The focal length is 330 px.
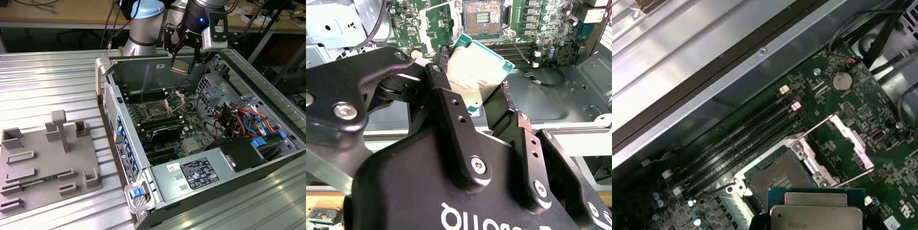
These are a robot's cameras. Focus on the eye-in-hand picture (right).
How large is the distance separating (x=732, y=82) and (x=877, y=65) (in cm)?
21.2

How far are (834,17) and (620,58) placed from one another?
0.27 m

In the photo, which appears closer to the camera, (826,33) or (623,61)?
(826,33)

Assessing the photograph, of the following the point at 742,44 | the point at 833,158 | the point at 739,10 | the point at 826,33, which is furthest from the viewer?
the point at 739,10

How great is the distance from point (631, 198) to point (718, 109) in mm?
149

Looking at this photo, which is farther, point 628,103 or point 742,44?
point 628,103

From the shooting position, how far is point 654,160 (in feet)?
1.08

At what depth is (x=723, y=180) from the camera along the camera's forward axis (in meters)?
0.35

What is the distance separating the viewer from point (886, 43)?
1.157 feet

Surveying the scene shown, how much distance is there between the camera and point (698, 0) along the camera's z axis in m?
0.38

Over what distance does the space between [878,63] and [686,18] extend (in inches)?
8.95

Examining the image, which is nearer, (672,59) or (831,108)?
(831,108)

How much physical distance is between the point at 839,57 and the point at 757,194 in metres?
0.17

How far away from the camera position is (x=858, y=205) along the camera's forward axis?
16.3 cm

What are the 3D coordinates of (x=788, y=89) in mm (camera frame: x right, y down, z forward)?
(24, -26, 327)

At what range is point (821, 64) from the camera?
0.34 meters

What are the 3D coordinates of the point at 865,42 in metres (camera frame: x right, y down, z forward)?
(0.112, -0.080, 0.353)

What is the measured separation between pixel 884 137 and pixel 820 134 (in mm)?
65

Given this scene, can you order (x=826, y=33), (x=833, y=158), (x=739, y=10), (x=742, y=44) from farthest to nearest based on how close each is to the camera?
(x=739, y=10) > (x=833, y=158) > (x=826, y=33) > (x=742, y=44)

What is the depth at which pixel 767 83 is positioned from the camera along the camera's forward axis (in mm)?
339

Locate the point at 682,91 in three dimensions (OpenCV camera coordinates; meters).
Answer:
(-0.051, -0.015, 0.202)

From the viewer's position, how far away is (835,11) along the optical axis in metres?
0.20

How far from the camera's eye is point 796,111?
13.31 inches
